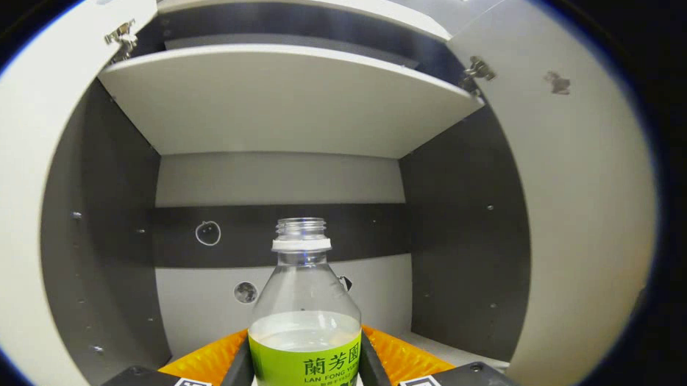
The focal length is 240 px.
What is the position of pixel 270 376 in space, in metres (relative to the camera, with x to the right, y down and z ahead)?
(-0.032, 0.104, 0.079)

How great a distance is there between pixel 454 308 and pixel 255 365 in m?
0.371

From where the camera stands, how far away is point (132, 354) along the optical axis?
13.2 centimetres

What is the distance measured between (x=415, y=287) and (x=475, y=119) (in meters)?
0.383

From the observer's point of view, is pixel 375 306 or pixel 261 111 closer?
pixel 261 111

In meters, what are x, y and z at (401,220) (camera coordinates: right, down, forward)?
(0.123, 0.064, 0.483)

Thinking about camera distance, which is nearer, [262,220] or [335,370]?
[335,370]

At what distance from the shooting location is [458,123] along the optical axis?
0.357 m

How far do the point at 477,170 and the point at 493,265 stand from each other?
161mm

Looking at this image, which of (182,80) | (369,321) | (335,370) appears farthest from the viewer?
(369,321)

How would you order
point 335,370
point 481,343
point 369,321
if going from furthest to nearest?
point 369,321 → point 481,343 → point 335,370

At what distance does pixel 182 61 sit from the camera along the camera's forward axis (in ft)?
0.539

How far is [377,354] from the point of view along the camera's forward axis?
95 mm

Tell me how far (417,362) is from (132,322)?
334mm

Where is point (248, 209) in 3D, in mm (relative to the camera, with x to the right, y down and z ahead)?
(-160, 29, 376)

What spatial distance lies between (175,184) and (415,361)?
17.26 inches

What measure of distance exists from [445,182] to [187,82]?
0.423 m

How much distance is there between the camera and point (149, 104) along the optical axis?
207 mm

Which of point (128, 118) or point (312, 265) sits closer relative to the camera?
point (312, 265)

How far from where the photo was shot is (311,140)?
1.340 ft

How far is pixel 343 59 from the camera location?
0.218 meters

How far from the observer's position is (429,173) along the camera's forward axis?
0.436 meters

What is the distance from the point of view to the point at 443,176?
402 millimetres
